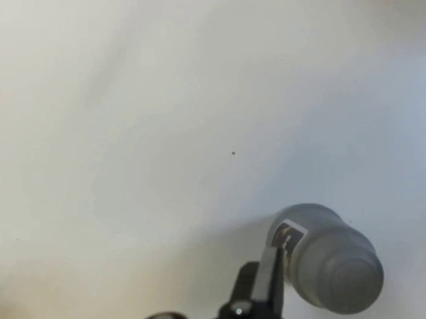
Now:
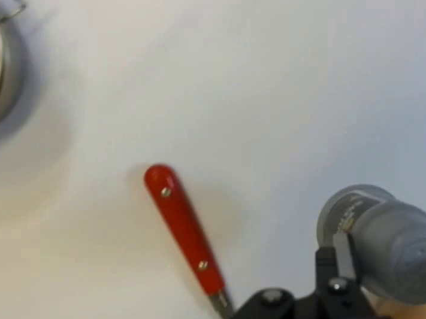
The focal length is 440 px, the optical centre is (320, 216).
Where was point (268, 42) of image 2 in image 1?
[229, 221]
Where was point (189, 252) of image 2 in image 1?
out of view
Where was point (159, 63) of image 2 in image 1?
[114, 275]
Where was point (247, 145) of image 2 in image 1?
out of view
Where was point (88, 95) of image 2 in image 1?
out of view
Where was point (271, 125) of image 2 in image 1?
hidden
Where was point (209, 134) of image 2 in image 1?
out of view
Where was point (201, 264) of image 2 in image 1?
out of view
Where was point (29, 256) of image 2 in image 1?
out of view
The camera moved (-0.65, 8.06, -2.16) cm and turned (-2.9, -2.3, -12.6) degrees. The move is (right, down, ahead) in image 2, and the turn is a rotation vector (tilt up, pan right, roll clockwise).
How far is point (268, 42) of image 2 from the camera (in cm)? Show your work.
Same point in image 1: (229, 221)
Lens distortion: small
Corrected for the turn = (229, 221) rotated by (2.9, 2.3, 12.6) degrees = (251, 181)
Parallax in y = 181 − 42 = 139 px
Pixels from centre = 181 − 216 = -35 px
Depth = (focal length × move down − pixels from centre × move ahead) / parallax = (440 × 8.06 − (-35) × (-2.16)) / 139 = (3546.4 − 75.6) / 139 = 3470.8 / 139 = 25.0 cm
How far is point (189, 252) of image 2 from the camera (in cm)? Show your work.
Same point in image 1: out of view, so can't triangulate
Depth ≈ 26.6 cm
